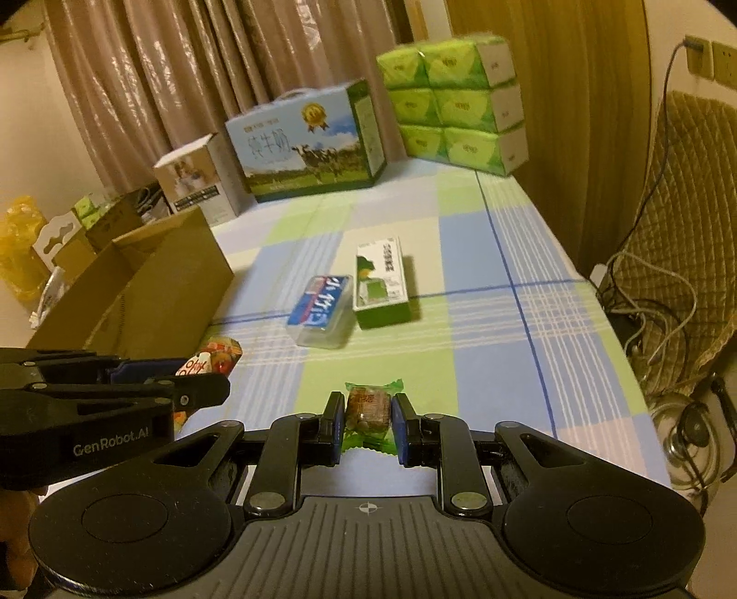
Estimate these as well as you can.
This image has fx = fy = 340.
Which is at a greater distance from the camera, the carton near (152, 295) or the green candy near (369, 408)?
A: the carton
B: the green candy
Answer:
A
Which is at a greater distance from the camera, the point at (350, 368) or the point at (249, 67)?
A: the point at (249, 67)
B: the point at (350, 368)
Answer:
A
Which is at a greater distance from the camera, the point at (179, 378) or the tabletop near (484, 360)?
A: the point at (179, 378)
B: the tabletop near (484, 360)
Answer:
B
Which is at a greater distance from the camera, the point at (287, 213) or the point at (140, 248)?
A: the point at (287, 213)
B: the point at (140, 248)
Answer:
A
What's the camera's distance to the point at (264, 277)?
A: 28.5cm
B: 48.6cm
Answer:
B
